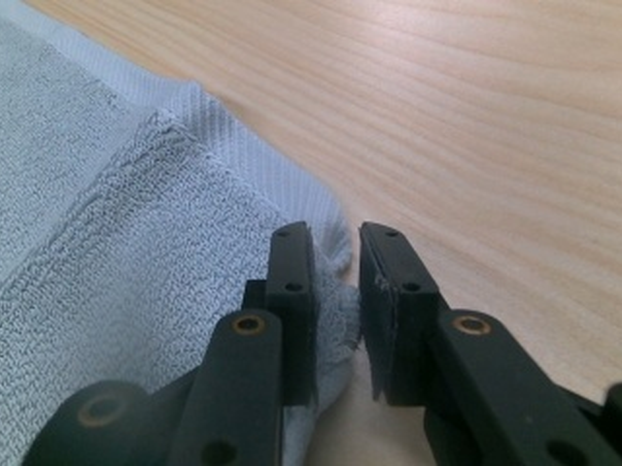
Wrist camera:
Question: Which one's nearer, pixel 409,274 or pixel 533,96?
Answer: pixel 409,274

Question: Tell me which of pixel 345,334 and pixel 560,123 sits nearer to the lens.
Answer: pixel 345,334

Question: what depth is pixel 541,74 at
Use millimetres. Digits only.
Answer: 144

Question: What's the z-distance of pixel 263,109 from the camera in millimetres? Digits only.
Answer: 162

